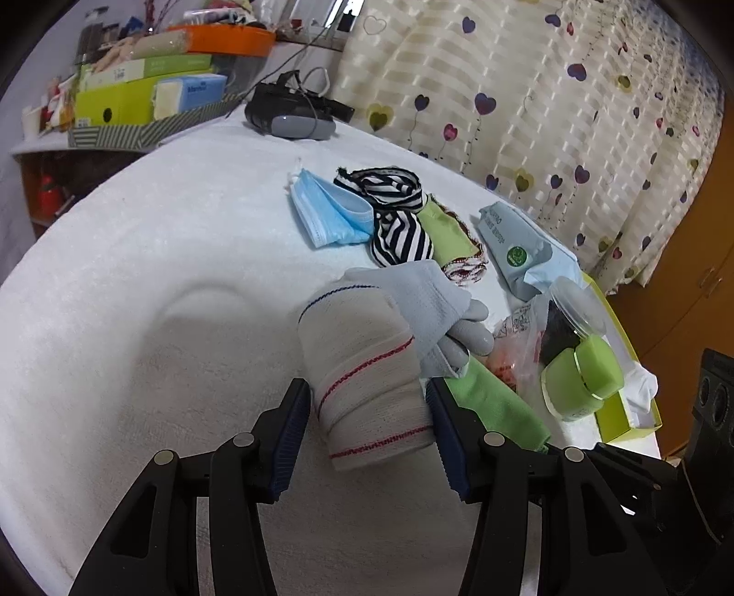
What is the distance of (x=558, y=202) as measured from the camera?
2.443 feet

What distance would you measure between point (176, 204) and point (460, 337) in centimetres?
23.1

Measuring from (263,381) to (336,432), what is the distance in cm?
4.8

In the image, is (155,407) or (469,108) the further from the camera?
(469,108)

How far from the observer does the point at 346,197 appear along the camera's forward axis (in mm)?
210

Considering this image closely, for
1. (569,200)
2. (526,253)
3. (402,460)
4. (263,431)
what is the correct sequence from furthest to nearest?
(569,200) > (526,253) > (402,460) > (263,431)

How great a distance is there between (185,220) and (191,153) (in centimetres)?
15.2

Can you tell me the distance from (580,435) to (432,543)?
17.1 centimetres

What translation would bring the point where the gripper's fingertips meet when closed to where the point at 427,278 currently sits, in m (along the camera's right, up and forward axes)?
(0.031, 0.052, 0.011)

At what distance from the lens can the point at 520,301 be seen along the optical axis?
27.0 centimetres

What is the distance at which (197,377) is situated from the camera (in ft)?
0.37

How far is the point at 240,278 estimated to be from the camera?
0.524 ft

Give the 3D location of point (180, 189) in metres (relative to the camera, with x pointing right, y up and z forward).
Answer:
(-0.167, 0.109, 0.195)

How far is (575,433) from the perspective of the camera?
0.17 metres

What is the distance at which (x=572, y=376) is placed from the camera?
16.4 centimetres

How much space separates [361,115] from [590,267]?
101.4 cm

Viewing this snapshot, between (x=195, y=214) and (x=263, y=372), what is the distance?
144 mm

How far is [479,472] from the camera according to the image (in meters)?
0.07

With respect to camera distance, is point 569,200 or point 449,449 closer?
point 449,449

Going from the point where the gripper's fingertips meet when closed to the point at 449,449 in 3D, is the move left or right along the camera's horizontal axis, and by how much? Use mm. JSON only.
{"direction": "right", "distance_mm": 27}

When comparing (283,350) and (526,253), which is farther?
(526,253)

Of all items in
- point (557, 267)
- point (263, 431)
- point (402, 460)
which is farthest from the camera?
point (557, 267)

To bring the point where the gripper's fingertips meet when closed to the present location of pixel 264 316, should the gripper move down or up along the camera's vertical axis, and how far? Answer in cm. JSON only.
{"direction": "up", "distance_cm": 3.2}

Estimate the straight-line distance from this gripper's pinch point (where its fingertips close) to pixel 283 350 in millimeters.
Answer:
46

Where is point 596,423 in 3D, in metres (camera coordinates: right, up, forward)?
(0.223, -0.109, 0.191)

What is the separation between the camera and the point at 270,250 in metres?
0.18

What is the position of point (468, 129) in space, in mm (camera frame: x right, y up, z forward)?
(282, 503, 630)
